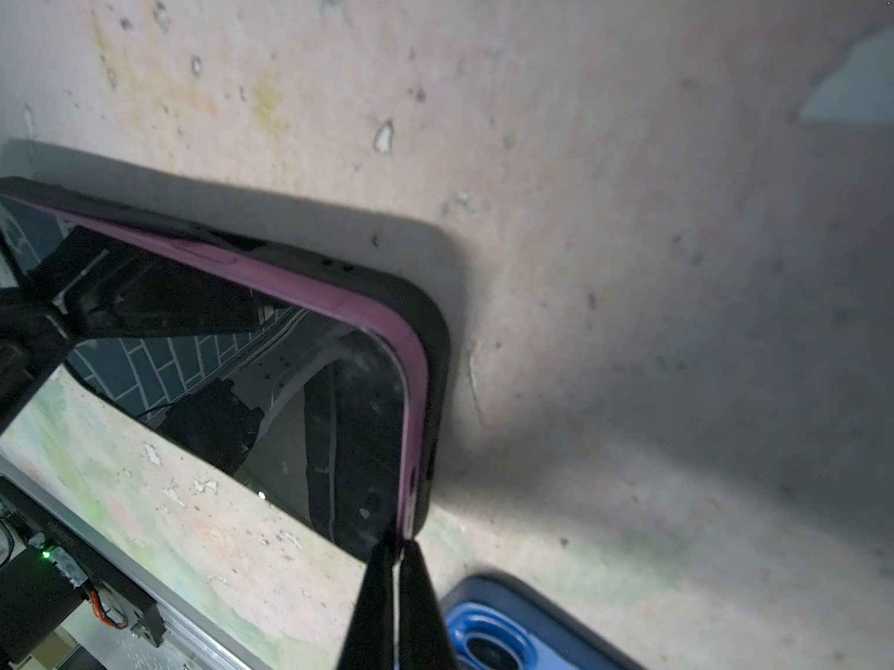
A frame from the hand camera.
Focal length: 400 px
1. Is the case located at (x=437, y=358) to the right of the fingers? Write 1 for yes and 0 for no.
1
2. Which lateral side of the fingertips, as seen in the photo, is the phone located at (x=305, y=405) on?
left
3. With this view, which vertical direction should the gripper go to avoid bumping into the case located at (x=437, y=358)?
down
